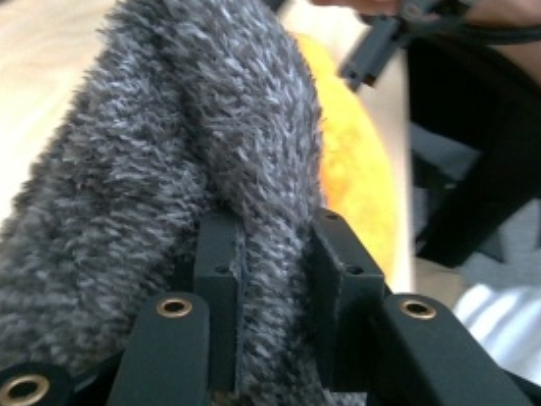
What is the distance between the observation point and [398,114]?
1.210 ft

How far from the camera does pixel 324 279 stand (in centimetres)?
8.2

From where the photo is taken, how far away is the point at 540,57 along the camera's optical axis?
364 mm

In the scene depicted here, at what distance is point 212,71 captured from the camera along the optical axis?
0.283 ft

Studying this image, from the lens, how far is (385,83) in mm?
392

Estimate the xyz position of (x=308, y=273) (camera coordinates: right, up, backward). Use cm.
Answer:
(0.8, -1.5, -8.9)

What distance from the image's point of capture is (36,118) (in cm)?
21.1

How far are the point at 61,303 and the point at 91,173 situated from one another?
0.096 ft

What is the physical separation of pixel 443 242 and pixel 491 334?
0.627 feet

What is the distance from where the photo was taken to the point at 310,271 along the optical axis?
3.50 inches

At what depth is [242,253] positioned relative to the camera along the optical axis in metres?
0.085

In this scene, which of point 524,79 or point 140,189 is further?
point 524,79

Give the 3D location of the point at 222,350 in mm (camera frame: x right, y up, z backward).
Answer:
(-9, -26, -75)

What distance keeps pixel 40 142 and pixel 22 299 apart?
0.455 feet

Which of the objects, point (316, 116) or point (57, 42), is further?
point (57, 42)

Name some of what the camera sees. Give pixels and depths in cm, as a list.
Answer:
- orange ball (349, 161): 13.4 cm

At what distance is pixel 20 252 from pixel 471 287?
0.412m

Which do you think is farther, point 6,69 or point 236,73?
point 6,69
